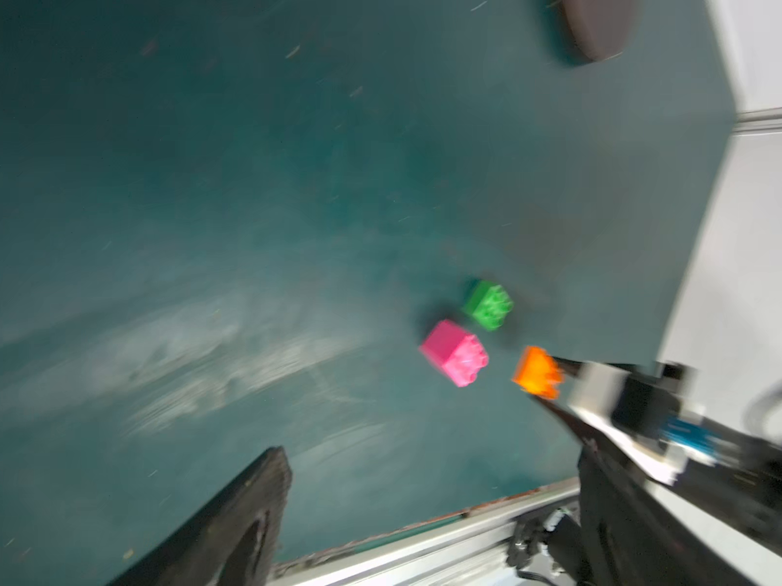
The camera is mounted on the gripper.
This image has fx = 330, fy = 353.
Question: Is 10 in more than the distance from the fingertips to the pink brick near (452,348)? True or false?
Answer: True

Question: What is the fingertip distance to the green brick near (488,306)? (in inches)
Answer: 8.4 in

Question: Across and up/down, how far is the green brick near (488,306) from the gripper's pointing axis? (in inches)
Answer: Right by 1.8 in; down by 2.6 in

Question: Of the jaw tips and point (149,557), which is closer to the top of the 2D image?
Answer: The jaw tips

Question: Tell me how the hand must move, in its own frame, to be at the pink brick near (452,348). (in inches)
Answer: Right by 0.5 in; down by 2.9 in; forward by 5.9 in

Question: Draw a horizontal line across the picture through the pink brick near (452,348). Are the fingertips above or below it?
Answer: Below

